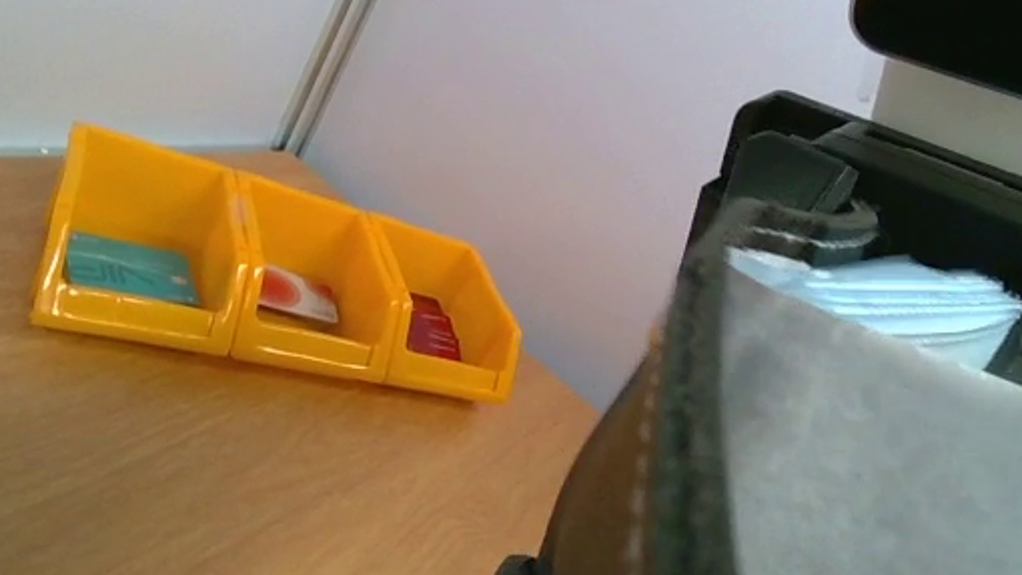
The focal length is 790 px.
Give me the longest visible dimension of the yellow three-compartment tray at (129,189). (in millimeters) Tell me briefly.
The length of the yellow three-compartment tray at (129,189) is about 362 millimeters.

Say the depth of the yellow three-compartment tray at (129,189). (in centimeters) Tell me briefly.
In this image, the depth of the yellow three-compartment tray at (129,189) is roughly 61.0 centimeters.

